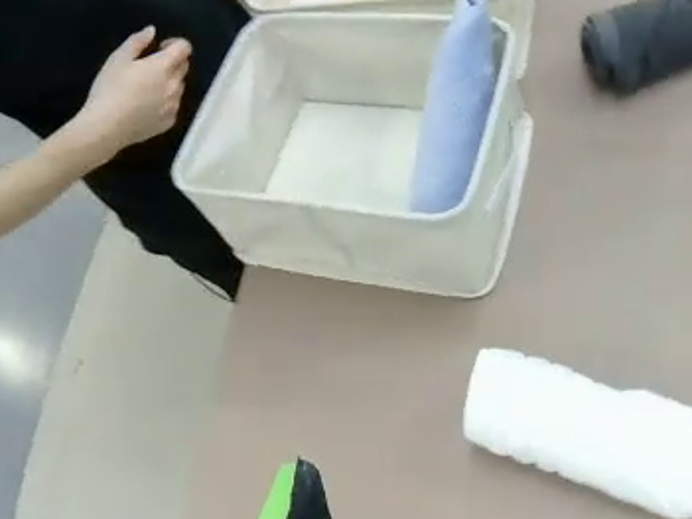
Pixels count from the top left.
Is the spot at 612,389 less than 0.4 m from the camera? (yes/no)
no
Is the spot at 336,358 or is the spot at 113,261 the farther one from the camera?
the spot at 113,261
what is distance of the spot at 653,277 to the camera
Use meters.
around 0.606 m
